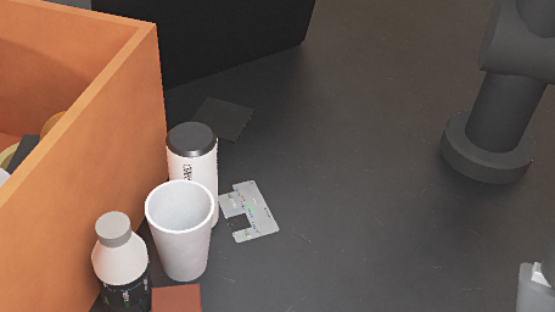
- how far the spot at pixel (147, 101) from the bottle at (122, 272)
A: 0.106 m B: 0.188 m
- B: 0.188 m
- the depth at the card at (246, 211)?
A: 3.215 m B: 1.140 m C: 0.679 m D: 1.915 m
- C: 0.679 m
- is the bottle at (122, 272) nearer to camera compared to the spot at pixel (147, 101)
A: Yes B: No
- A: Yes
